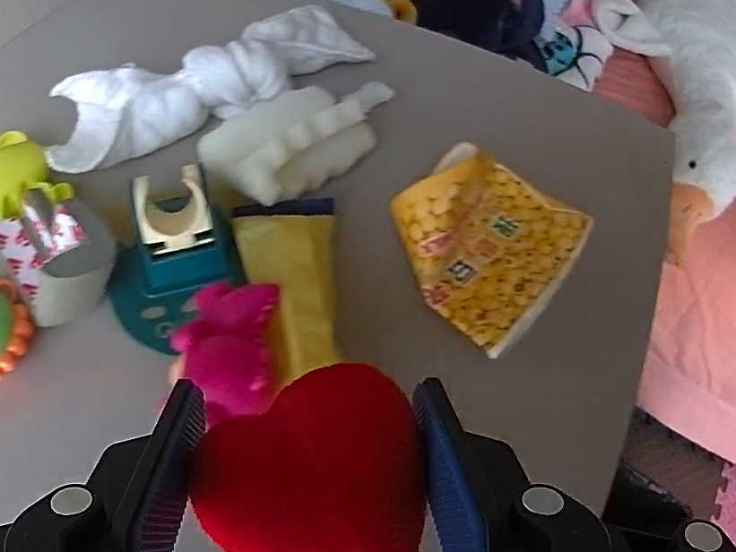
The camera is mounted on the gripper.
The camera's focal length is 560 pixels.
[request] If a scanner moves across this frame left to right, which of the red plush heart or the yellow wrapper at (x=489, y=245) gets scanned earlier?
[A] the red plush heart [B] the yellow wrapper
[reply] [A]
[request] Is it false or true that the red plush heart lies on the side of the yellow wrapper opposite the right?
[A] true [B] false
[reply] [A]
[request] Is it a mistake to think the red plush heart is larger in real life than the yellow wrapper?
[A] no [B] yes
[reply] [B]
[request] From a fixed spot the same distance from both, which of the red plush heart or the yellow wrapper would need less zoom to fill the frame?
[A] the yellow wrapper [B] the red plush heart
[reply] [A]
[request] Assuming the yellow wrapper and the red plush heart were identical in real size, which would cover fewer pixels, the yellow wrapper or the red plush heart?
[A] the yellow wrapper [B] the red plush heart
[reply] [A]
